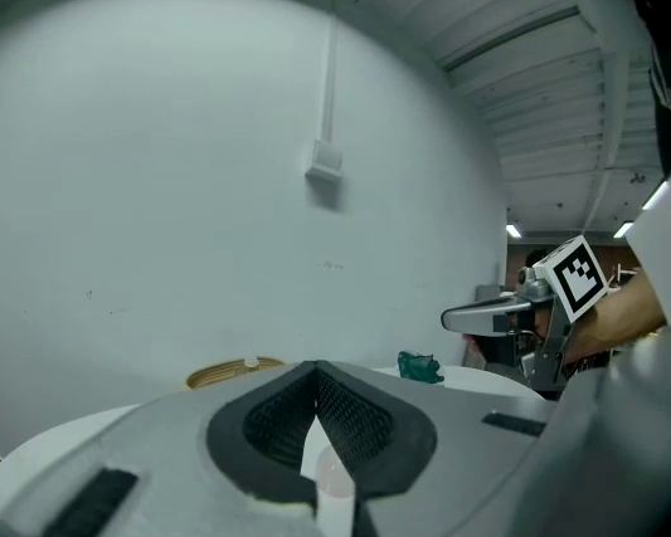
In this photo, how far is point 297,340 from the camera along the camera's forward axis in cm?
46.2

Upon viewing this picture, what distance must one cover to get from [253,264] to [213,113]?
376 millimetres

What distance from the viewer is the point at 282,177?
0.417m

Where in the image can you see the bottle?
[332,478]

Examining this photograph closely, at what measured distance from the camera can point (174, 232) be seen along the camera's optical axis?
0.988 feet

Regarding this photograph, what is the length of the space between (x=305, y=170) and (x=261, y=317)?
0.380 m

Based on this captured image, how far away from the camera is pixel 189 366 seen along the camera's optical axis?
1.056 ft

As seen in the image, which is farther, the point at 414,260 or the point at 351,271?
the point at 414,260

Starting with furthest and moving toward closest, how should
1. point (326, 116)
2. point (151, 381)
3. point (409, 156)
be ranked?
point (409, 156) > point (326, 116) > point (151, 381)

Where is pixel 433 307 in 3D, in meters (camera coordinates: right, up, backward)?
(0.425, -0.167, -0.777)

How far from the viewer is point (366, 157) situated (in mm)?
551

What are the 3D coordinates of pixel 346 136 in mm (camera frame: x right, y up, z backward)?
(41, 398, -508)

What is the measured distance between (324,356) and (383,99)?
93.1cm

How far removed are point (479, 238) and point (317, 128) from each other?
43.74 inches

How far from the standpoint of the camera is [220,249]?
35.5 cm

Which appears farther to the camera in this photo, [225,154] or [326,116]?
[326,116]

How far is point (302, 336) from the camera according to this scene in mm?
469

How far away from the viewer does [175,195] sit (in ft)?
0.970
